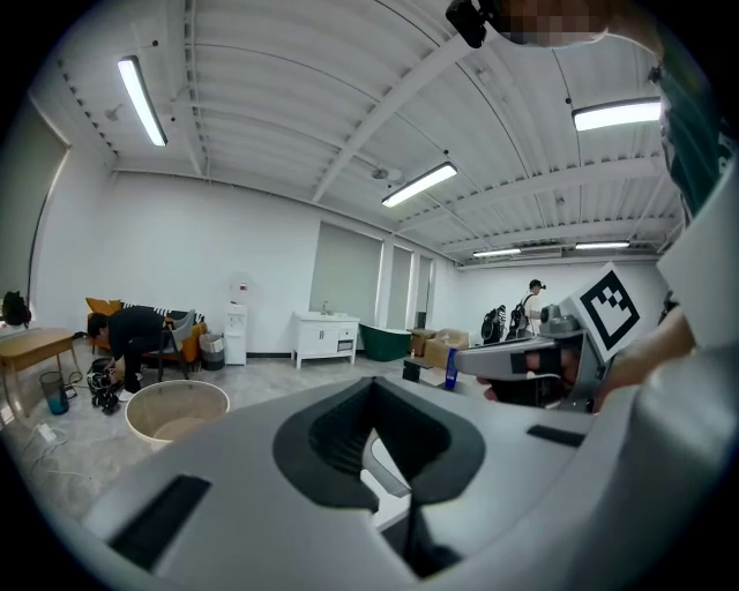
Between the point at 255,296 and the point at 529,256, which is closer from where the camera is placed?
the point at 255,296

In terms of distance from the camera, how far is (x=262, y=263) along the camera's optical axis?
2326 millimetres

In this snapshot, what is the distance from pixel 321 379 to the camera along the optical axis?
81.01 inches

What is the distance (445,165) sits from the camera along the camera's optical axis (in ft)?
4.56

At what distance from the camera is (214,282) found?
1.93 metres

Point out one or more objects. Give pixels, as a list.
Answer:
- person (129,335)

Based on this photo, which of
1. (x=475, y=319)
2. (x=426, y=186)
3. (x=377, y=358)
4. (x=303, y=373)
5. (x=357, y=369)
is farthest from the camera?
(x=475, y=319)

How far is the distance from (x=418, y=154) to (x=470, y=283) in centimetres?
417.5

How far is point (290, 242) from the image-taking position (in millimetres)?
2555

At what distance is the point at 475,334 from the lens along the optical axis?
13.764 feet

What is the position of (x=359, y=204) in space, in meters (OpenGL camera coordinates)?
(-0.192, 1.614, -2.902)

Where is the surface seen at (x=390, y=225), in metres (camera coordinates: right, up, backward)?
(0.415, 1.418, -3.393)

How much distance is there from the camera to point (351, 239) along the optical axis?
3234mm

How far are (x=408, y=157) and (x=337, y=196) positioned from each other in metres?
1.40

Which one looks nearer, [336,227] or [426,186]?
[426,186]

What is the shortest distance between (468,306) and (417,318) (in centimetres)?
179.4

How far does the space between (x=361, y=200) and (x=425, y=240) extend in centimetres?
192.5

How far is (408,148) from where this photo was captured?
1.54 meters
